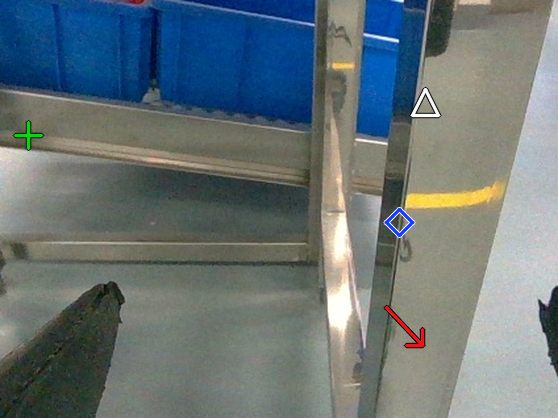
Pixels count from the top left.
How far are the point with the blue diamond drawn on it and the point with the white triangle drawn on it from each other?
0.053 m.
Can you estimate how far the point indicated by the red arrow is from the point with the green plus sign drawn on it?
0.808 m.
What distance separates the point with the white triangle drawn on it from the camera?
0.183 m.
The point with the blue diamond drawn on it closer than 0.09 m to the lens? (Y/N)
N.
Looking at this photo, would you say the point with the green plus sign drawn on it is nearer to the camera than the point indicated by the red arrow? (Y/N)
N.
